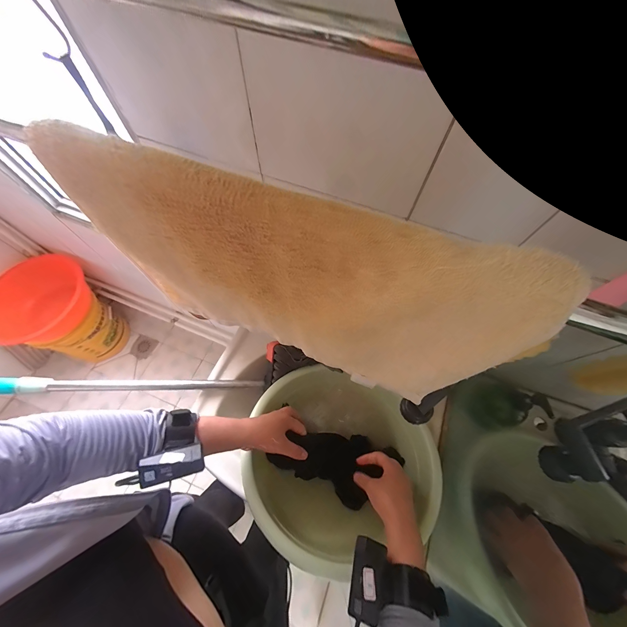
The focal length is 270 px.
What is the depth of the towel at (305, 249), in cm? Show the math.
Edge pixels: (28, 144), (587, 295)
Physical size ≈ 49.9 cm
Size in pixels = sqrt((587 - 28)^2 + (295 - 144)^2) = 579 px
Depth = focal length * physical size / size in pixels = 270 * 49.9 / 579 = 23.3 cm
